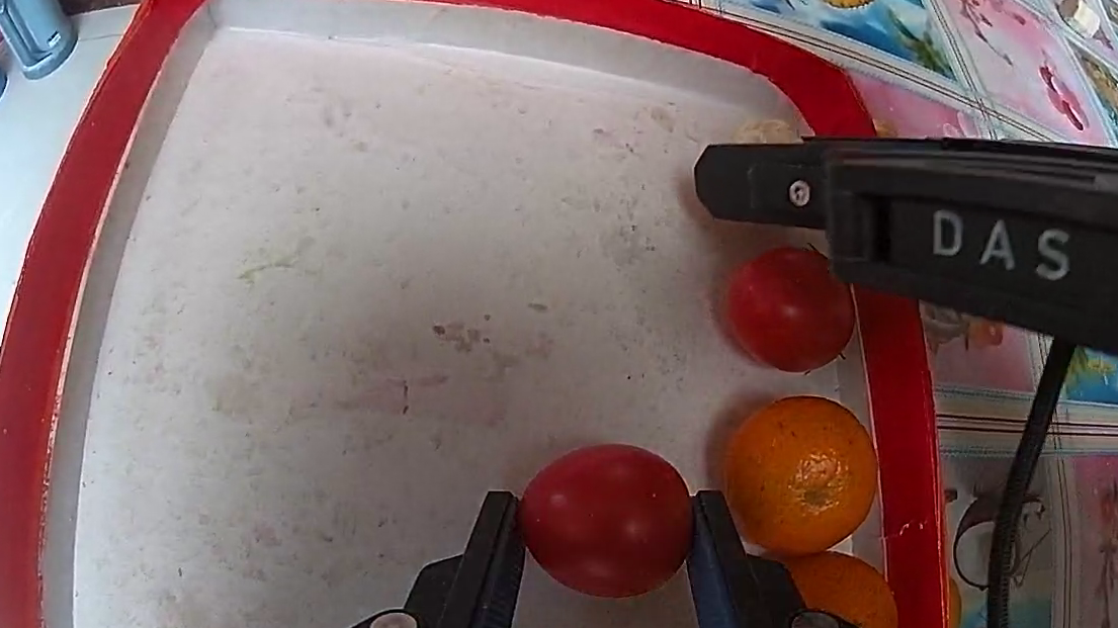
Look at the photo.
- Before I do anything, I need to know how wide the red tomato @ 602,513 is. Use cm. Just the number.
= 3.1
- depth of the orange @ 798,467
Use cm. Just the number.
= 12.2
- Report the depth value at the red tomato @ 602,513. Use cm. Just the number.
= 10.5
